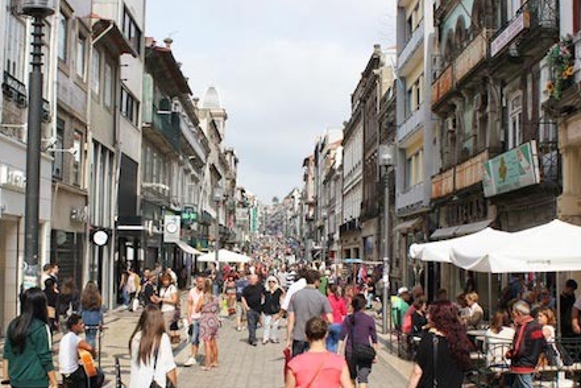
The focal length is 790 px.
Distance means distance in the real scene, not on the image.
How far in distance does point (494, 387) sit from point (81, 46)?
17230mm

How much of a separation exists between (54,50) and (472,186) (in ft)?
42.0

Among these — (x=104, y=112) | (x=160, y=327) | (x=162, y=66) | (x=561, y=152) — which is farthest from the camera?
(x=162, y=66)

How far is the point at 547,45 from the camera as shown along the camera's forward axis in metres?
19.7

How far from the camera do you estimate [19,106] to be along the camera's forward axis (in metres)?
18.2

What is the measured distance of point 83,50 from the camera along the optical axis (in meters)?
24.9

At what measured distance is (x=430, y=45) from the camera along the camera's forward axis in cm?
3214

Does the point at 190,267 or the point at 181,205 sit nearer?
the point at 181,205

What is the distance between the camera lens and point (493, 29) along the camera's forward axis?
2344 centimetres

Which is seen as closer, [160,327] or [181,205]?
[160,327]

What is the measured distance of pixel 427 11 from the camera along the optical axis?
105 feet

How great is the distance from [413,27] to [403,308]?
860 inches

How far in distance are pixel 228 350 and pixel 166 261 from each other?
2787 centimetres

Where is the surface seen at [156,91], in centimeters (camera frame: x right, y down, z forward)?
(-667, -506, 3944)

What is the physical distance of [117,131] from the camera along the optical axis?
1175 inches

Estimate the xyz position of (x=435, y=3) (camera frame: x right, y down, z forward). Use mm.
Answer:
(5759, -7566, 31896)

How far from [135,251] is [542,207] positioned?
19805 millimetres

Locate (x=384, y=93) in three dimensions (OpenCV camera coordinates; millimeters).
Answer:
(5555, -5985, 47502)

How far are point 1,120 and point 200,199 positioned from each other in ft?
151

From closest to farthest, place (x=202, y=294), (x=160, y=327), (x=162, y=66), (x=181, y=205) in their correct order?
(x=160, y=327) < (x=202, y=294) < (x=162, y=66) < (x=181, y=205)

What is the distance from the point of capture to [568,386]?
11.6m

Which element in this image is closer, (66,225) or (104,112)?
(66,225)

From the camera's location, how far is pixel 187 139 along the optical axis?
162ft
